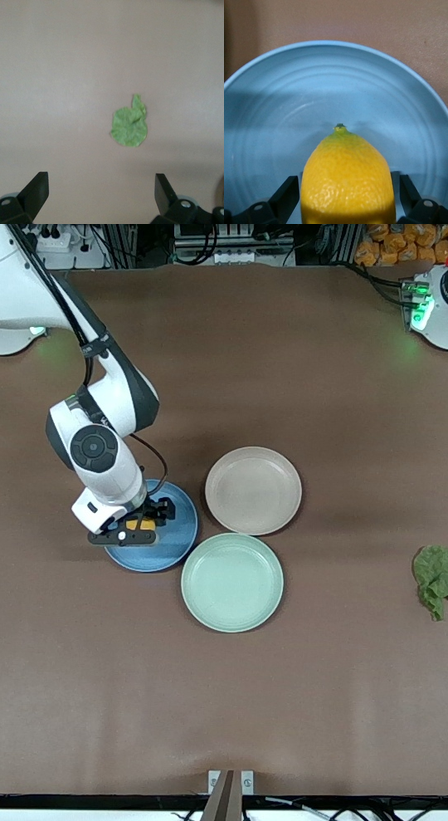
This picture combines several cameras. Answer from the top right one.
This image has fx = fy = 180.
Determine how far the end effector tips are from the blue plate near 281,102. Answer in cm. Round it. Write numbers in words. Nine centimetres
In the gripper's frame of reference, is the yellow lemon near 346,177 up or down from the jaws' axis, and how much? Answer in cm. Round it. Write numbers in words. Up: three centimetres
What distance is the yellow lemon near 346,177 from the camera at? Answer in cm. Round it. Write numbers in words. Ten centimetres
